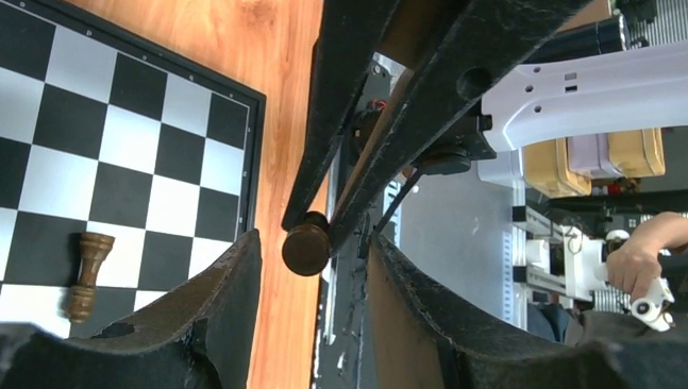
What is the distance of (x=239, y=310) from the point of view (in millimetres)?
99

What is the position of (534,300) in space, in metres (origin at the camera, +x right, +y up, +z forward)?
(0.365, -0.203, 0.906)

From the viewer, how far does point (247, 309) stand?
109 mm

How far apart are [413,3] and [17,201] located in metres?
0.218

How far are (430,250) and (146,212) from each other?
1.325ft

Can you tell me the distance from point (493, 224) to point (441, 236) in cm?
19.0

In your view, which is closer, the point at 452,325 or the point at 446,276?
the point at 452,325

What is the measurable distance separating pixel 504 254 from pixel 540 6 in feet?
2.501

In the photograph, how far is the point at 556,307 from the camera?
1034 mm

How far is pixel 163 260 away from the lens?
288 millimetres

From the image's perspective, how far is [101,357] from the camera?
4.1 centimetres

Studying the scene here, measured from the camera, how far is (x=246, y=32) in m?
0.387

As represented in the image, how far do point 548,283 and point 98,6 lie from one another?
0.897 metres

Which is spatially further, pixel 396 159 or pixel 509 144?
pixel 509 144

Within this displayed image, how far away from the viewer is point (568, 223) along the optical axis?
3.519 ft

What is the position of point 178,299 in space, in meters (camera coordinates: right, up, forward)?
(-0.032, -0.020, 0.089)

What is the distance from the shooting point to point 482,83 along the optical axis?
12.2 centimetres

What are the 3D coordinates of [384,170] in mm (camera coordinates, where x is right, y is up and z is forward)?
(12, 7, 140)

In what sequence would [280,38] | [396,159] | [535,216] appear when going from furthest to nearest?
[535,216]
[280,38]
[396,159]

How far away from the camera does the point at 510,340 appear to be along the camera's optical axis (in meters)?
0.070

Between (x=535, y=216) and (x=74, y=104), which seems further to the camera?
(x=535, y=216)

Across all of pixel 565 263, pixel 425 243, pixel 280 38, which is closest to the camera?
pixel 280 38

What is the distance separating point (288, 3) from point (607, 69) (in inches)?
10.88
